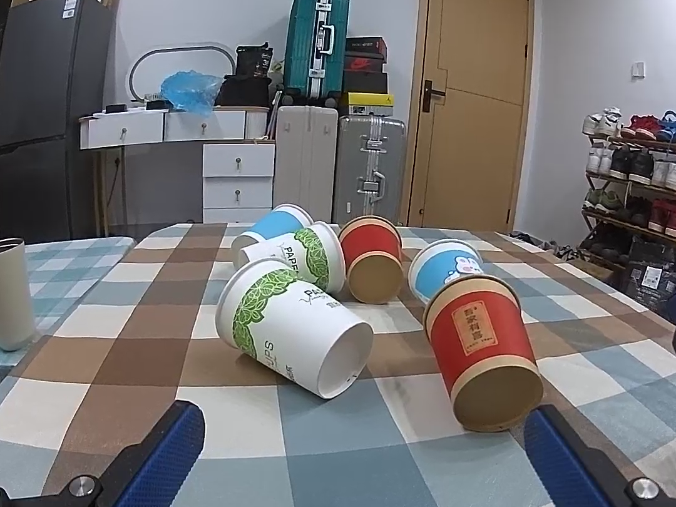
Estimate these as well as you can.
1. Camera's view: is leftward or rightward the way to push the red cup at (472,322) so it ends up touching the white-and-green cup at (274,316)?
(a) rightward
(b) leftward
(b)
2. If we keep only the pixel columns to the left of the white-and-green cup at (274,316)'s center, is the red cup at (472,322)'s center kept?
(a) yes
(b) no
(b)
